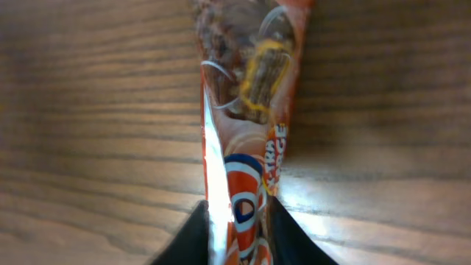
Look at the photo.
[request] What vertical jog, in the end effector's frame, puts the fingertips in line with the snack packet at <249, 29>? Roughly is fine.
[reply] Shift 3 in up.
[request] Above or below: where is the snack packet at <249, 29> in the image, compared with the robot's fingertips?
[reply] The snack packet at <249, 29> appears above the robot's fingertips in the image.
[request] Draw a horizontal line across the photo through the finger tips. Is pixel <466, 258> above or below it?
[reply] Pixel <466, 258> appears below the finger tips in the photo.
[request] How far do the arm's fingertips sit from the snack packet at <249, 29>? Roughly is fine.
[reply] Around 3 in to the snack packet at <249, 29>.
